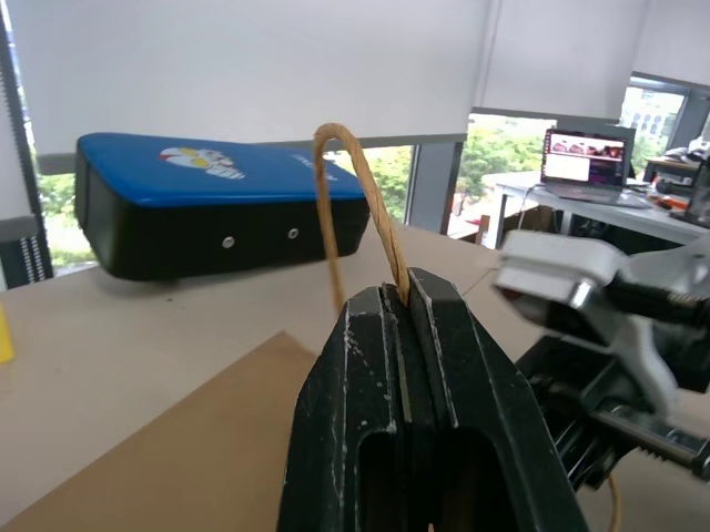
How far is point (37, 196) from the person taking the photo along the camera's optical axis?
580 mm

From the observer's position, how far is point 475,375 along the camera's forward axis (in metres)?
0.06

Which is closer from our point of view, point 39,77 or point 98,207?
point 98,207

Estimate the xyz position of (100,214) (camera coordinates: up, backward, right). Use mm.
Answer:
(52, -432, -252)

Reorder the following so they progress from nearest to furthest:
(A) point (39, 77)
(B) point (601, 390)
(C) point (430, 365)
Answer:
(C) point (430, 365) < (B) point (601, 390) < (A) point (39, 77)

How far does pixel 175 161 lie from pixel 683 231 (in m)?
1.14

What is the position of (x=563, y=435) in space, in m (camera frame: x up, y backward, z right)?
(-0.065, -0.167, 0.081)

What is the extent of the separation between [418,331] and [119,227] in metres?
0.42

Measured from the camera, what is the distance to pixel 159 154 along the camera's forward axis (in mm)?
492

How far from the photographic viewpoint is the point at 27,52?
0.55 metres

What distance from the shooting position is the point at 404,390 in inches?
2.44

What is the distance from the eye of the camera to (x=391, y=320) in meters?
0.07

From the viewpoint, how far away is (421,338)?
0.231 ft

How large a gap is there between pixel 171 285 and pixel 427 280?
0.48 meters

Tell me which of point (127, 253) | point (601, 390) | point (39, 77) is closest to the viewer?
point (601, 390)

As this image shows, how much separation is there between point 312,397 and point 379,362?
0.036 ft

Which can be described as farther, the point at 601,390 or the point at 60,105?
the point at 60,105

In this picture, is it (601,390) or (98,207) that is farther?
(98,207)

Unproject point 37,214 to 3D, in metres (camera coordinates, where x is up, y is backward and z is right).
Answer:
(0.072, -0.589, -0.432)

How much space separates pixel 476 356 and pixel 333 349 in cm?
2.2

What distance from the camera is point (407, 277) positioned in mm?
89

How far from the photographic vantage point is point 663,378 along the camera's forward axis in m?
0.17
